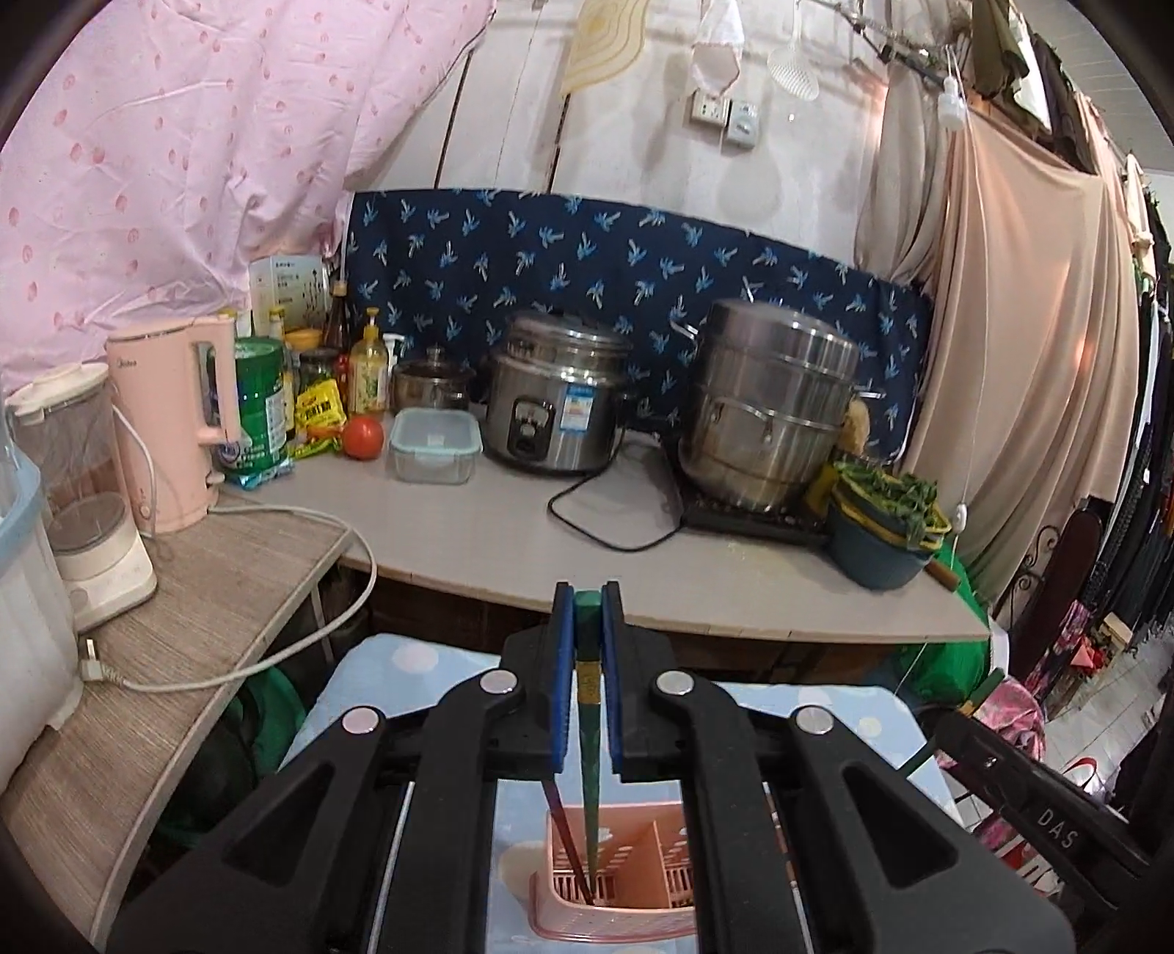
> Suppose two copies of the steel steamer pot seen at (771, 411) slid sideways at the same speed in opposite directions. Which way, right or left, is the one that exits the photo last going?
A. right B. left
B
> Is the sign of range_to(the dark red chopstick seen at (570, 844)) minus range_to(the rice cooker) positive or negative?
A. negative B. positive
A
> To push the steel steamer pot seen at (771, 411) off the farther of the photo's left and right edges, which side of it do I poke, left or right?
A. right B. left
A
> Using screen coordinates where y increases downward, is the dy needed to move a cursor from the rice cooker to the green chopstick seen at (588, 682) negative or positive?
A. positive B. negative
A
